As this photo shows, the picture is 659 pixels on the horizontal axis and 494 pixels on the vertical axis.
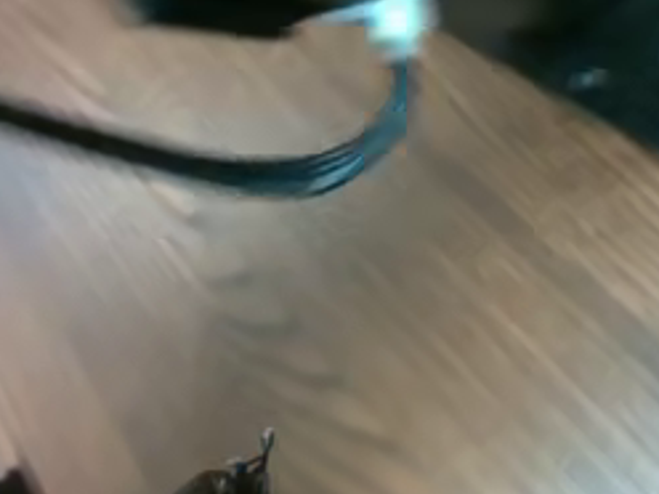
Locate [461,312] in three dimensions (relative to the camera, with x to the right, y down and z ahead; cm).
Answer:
(4.2, 2.0, 27.0)

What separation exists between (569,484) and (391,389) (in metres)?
0.07

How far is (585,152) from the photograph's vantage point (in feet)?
0.77

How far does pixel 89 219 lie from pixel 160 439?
0.11 m

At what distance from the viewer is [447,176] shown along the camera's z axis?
273mm

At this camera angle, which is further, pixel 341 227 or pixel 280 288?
pixel 280 288

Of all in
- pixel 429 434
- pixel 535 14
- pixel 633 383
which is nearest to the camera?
pixel 535 14

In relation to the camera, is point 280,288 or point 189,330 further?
point 189,330

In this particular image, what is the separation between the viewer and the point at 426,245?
28.1 centimetres

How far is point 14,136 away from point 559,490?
36.9 centimetres

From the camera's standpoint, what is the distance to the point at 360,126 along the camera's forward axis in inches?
11.90

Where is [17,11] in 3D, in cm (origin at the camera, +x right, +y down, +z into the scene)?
(-16.1, -12.6, 49.9)

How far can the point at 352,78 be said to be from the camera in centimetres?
30.5

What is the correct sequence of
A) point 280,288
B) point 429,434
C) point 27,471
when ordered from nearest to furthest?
point 429,434, point 280,288, point 27,471

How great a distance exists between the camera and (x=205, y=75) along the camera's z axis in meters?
0.37

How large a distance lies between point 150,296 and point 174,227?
0.118 feet

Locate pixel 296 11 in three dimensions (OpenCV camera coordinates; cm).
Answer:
(-0.3, -2.3, 8.6)

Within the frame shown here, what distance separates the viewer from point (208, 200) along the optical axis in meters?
0.37

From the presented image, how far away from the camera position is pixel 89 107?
444mm

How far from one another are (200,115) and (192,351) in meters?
0.10

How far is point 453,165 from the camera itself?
271 mm

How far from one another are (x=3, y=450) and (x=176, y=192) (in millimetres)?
215

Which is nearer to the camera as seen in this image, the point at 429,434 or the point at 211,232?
the point at 429,434
